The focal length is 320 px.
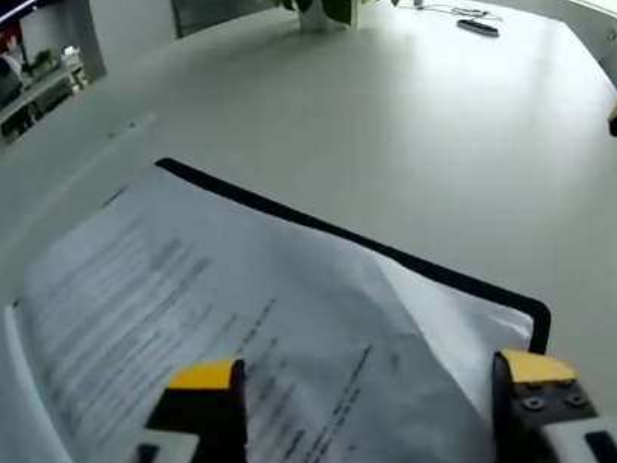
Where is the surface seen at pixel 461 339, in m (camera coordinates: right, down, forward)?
(0.061, 0.046, 0.115)

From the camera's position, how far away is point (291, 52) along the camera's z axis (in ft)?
1.562

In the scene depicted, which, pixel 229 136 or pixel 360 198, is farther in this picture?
pixel 229 136

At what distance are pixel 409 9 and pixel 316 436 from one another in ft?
3.475

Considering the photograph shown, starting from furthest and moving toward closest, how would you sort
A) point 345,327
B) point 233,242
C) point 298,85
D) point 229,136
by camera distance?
point 298,85 → point 229,136 → point 233,242 → point 345,327

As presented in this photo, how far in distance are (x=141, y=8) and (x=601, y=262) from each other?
2.999m

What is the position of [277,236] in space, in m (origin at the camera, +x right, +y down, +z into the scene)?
(-0.017, 0.003, 0.178)

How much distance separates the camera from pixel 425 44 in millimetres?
456

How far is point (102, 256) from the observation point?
0.188 m

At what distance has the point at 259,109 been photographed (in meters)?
0.318

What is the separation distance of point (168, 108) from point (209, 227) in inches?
10.79

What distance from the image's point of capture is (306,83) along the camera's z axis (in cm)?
35.5

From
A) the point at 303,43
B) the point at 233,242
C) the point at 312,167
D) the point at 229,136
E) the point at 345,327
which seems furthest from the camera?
the point at 303,43

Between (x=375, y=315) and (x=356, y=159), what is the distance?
0.445 feet

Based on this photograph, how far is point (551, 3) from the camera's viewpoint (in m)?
1.125

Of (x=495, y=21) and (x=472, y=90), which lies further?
(x=495, y=21)

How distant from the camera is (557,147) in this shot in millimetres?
214

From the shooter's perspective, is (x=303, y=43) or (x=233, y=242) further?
(x=303, y=43)

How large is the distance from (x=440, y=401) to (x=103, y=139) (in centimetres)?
45.2

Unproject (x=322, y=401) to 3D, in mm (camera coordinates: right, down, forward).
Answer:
(3, 66, 111)

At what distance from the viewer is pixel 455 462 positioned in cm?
8.3

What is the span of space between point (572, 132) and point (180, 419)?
37.1 cm

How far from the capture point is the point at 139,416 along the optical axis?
11.2cm
